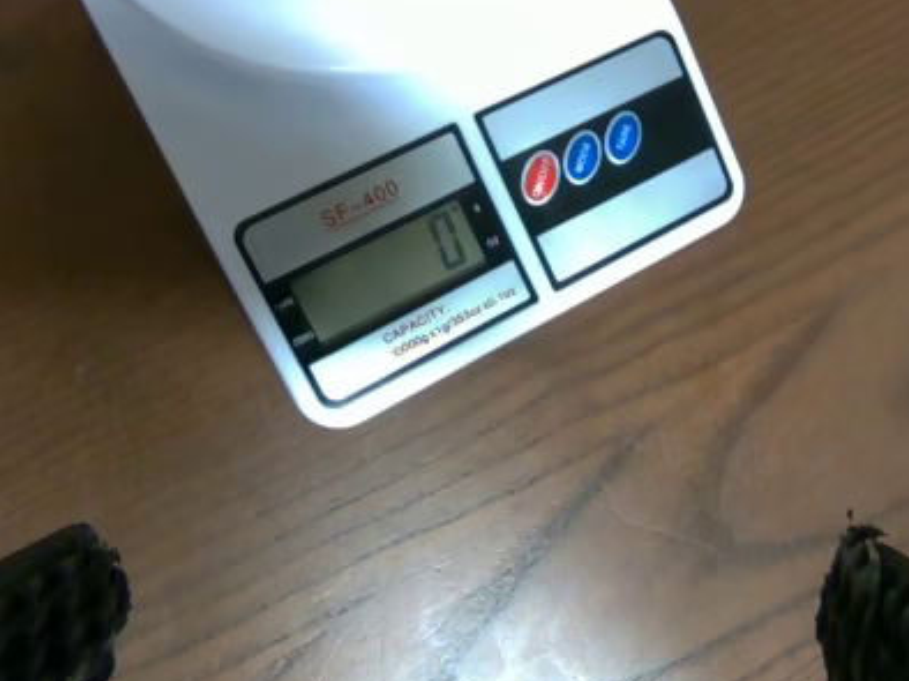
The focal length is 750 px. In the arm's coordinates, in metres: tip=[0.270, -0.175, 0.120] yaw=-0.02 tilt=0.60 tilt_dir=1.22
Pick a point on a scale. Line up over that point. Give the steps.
Scale: at (439, 130)
Going straight down, the gripper lands at: (383, 477)
Error right in the picture ≈ 0.011 m
Error up in the picture ≈ 0.097 m
Picture right, in the arm's axes = (cos(yaw), sin(yaw)) = (cos(-0.02), sin(-0.02)) = (1.000, -0.020)
Picture up, in the arm's axes = (-sin(yaw), cos(yaw)) = (0.020, 1.000)
Move = error right * picture right + error up * picture up = 0.011 * (1.000, -0.020) + 0.097 * (0.020, 1.000) = (0.013, 0.097) m
Target = tip + move = (0.270, -0.175) + (0.013, 0.097) = (0.283, -0.078) m
Distance to move = sqrt(0.013^2 + 0.097^2) = 0.098 m
Lined up to begin with (within 0.02 m)? 0.098 >= 0.02, so no
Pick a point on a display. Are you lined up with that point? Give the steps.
Display: at (393, 271)
Going straight down, the gripper lands at: (383, 477)
Error right in the picture ≈ 0.000 m
Error up in the picture ≈ 0.058 m
Picture right, in the arm's axes = (cos(yaw), sin(yaw)) = (cos(-0.02), sin(-0.02)) = (1.000, -0.020)
Picture up, in the arm's axes = (-sin(yaw), cos(yaw)) = (0.020, 1.000)
Move = error right * picture right + error up * picture up = 0.000 * (1.000, -0.020) + 0.058 * (0.020, 1.000) = (0.001, 0.058) m
Target = tip + move = (0.270, -0.175) + (0.001, 0.058) = (0.271, -0.117) m
Distance to move = sqrt(0.001^2 + 0.058^2) = 0.058 m
Lined up (within 0.02 m)? 0.058 >= 0.02, so no
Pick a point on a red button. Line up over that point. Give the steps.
Red button: at (541, 169)
Going straight down, the gripper lands at: (383, 477)
Error right in the picture ≈ 0.041 m
Error up in the picture ≈ 0.089 m
Picture right, in the arm's axes = (cos(yaw), sin(yaw)) = (cos(-0.02), sin(-0.02)) = (1.000, -0.020)
Picture up, in the arm's axes = (-sin(yaw), cos(yaw)) = (0.020, 1.000)
Move = error right * picture right + error up * picture up = 0.041 * (1.000, -0.020) + 0.089 * (0.020, 1.000) = (0.043, 0.088) m
Target = tip + move = (0.270, -0.175) + (0.043, 0.088) = (0.313, -0.087) m
Distance to move = sqrt(0.043^2 + 0.088^2) = 0.098 m
Lined up to begin with (within 0.02 m)? 0.098 >= 0.02, so no
